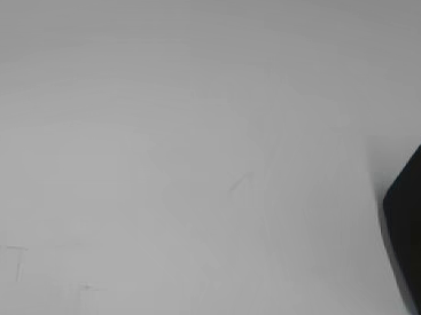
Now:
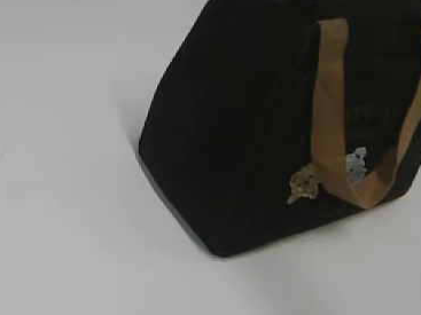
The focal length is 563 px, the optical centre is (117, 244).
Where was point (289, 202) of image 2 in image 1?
out of view
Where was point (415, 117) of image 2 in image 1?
out of view
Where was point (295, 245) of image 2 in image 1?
out of view
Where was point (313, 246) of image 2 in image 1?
out of view
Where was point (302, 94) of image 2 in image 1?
out of view
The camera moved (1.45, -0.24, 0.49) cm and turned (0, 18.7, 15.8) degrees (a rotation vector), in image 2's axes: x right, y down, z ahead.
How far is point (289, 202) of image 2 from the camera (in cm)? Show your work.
Match in image 1: out of view, so can't triangulate
Depth ≈ 42.9 cm
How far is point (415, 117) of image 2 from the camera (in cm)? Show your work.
Match in image 1: out of view, so can't triangulate
Depth ≈ 40.9 cm
